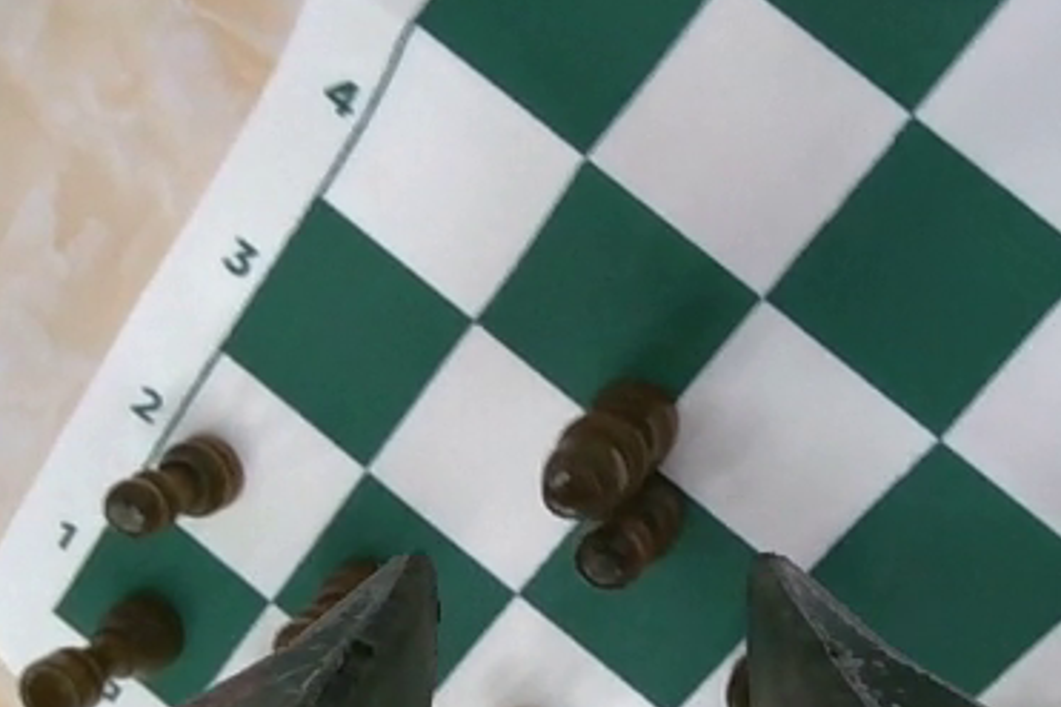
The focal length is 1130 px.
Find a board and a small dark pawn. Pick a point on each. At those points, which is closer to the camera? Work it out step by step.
Board: at (859, 90), depth ≈ 17.7 cm
Small dark pawn: at (198, 476), depth ≈ 21.2 cm
Depths: 17.7 < 21.2
Closer: board
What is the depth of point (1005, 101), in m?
0.17
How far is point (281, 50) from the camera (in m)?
0.20
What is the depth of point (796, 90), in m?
0.18
